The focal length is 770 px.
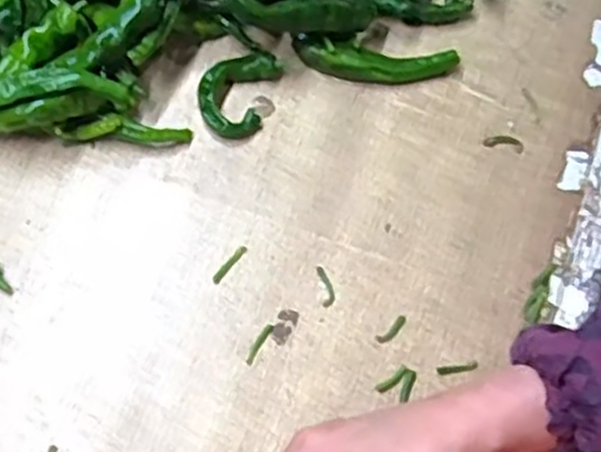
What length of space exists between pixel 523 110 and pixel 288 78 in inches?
7.24

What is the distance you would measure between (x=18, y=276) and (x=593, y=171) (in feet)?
1.40

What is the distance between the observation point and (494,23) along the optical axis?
0.65m

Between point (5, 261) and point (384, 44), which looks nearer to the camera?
point (5, 261)

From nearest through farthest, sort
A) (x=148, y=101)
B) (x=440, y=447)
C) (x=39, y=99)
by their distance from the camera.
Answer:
(x=440, y=447) < (x=39, y=99) < (x=148, y=101)

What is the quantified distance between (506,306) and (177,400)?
242 millimetres

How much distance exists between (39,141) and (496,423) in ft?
1.33

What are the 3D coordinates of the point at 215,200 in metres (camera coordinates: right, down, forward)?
(-0.064, -0.019, 0.580)

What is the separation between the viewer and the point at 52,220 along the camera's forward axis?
1.854 ft

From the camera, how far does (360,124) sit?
610 mm

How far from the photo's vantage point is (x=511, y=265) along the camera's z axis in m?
0.57

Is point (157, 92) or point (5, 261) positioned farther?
point (157, 92)

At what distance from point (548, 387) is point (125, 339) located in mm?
294

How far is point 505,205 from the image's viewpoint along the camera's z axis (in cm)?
59.2

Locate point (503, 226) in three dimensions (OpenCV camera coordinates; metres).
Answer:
(0.149, 0.001, 0.585)

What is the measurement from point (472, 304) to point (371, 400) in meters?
0.10

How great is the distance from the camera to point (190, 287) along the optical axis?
55.2 centimetres

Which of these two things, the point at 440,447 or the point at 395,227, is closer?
the point at 440,447

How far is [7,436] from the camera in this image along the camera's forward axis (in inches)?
19.95

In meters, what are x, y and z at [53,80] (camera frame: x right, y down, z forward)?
(-0.174, -0.102, 0.536)

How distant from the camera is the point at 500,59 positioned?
0.64 metres

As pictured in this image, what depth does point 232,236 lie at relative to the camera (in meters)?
0.57

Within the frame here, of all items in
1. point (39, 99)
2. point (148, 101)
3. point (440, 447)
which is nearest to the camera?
point (440, 447)
